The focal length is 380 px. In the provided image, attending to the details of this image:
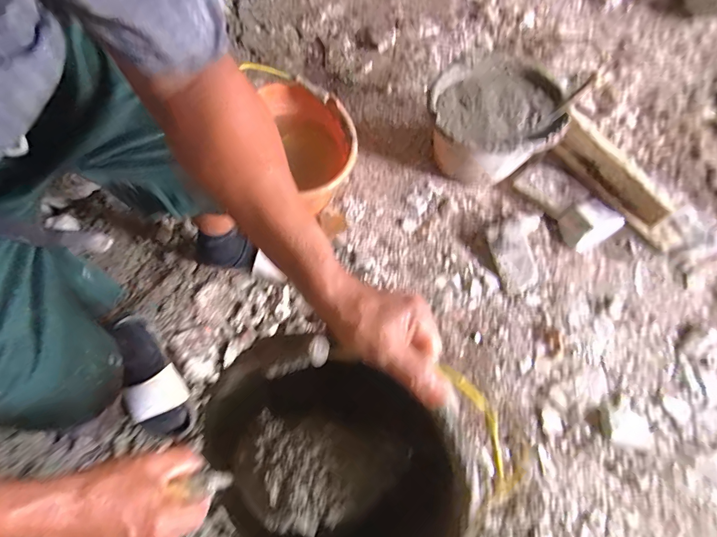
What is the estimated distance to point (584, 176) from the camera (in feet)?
3.017

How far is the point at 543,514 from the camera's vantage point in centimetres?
68.9

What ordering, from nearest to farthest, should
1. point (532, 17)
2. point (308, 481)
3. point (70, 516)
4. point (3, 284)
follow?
point (70, 516) < point (308, 481) < point (3, 284) < point (532, 17)

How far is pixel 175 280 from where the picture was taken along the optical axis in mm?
851

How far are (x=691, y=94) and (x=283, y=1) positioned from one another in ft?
3.988

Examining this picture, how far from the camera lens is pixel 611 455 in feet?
2.427

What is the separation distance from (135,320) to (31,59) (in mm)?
685

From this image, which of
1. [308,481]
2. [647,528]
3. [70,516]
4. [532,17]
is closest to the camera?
[70,516]

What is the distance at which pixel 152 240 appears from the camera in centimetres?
92.0

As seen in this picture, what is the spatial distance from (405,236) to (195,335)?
52.3 cm

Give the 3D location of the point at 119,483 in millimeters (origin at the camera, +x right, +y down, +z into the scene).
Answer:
(-182, 164, 275)

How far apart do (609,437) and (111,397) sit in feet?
2.885

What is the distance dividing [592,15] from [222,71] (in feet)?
4.383

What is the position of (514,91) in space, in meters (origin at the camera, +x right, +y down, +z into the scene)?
(0.336, -0.383, 0.847)

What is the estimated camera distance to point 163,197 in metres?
0.563

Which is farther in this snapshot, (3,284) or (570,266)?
(570,266)

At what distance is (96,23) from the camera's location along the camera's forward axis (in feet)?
0.746

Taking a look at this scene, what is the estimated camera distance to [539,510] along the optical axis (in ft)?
2.267

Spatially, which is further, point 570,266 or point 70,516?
point 570,266

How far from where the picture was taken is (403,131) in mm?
1046

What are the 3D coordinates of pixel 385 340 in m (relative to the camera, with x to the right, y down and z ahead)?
(0.020, 0.055, 0.287)

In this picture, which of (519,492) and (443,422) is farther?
(519,492)

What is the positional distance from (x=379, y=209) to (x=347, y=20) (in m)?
0.679
